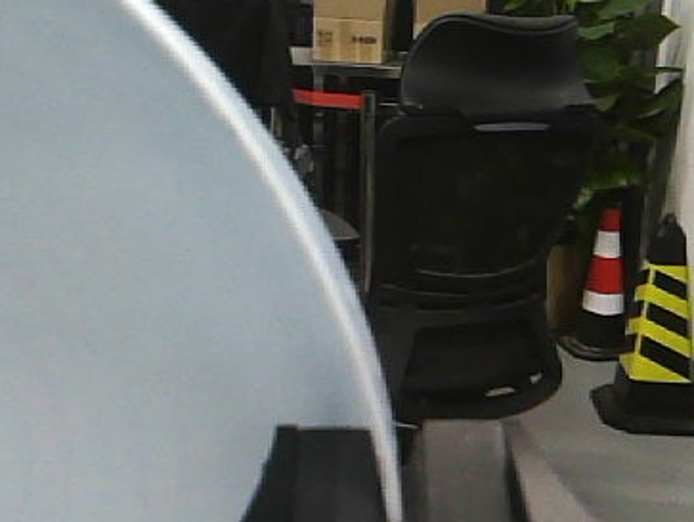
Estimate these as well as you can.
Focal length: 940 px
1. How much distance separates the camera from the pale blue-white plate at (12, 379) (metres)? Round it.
0.14
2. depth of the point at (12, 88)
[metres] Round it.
0.13
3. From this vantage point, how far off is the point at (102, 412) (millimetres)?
136
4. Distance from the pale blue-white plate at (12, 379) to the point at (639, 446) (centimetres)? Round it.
253
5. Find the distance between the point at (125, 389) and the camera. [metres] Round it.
0.13
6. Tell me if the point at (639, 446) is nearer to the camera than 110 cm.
no
